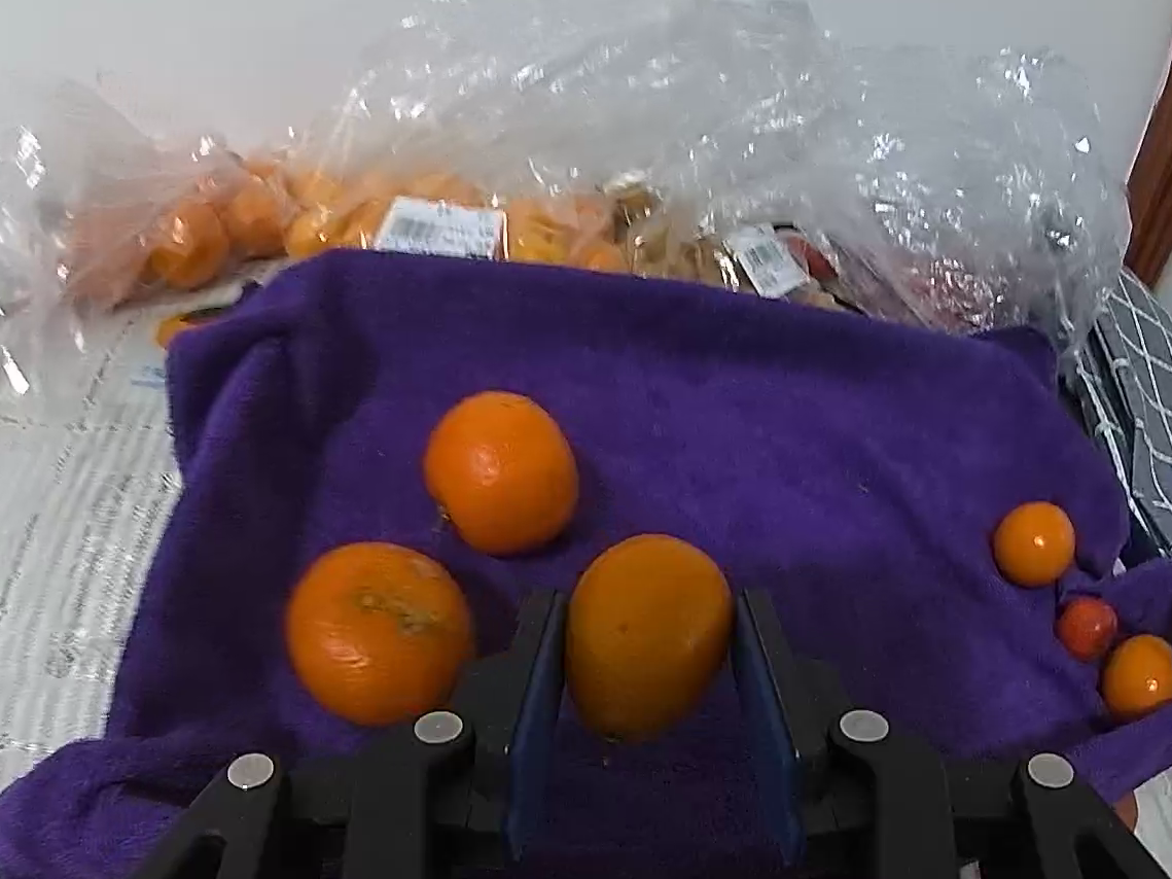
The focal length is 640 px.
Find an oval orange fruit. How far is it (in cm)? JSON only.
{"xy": [501, 471], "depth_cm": 14.7}
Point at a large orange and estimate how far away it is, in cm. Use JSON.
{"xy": [381, 639], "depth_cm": 11.2}
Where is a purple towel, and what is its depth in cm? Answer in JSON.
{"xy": [839, 458], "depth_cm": 23.5}
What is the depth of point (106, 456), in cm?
15.5
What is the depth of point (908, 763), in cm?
6.8
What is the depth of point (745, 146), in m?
0.309
